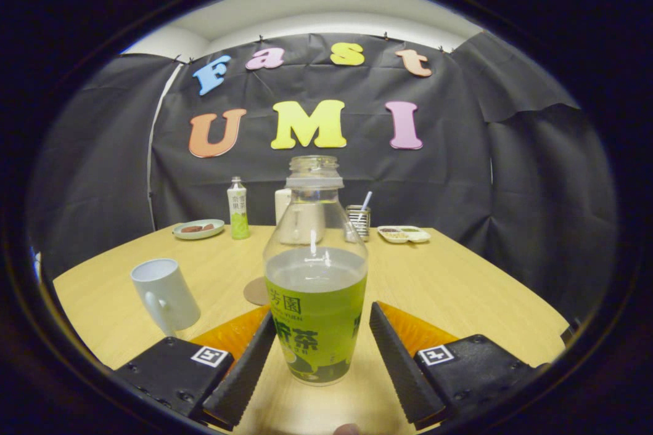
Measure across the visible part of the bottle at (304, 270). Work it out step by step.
Real size ≈ 5.1 cm
Edge pixels: (265, 270), (367, 270)
Apparent size = 367 - 265 = 102 px
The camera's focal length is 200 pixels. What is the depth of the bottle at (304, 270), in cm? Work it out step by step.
Depth = focal length · real size / apparent size = 200 · 5.1 / 102 = 10.0 cm
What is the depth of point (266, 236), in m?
0.644
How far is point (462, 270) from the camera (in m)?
0.341
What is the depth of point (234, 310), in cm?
24.0
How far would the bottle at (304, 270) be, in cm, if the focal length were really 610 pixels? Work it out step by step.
Depth = focal length · real size / apparent size = 610 · 5.1 / 102 = 30.5 cm
